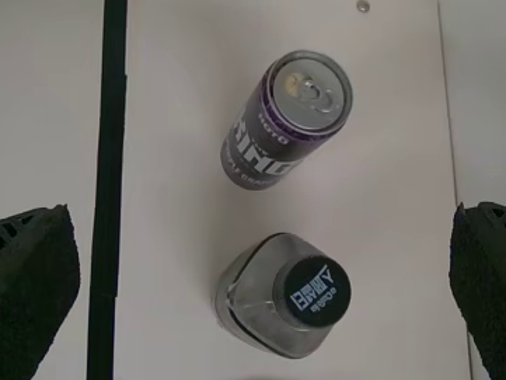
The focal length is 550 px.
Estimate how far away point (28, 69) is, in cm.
42.9
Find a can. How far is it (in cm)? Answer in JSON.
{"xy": [300, 101], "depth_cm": 32.8}
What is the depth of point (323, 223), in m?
0.476
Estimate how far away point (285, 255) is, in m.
0.320
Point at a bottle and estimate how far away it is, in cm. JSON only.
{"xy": [282, 296], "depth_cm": 28.7}
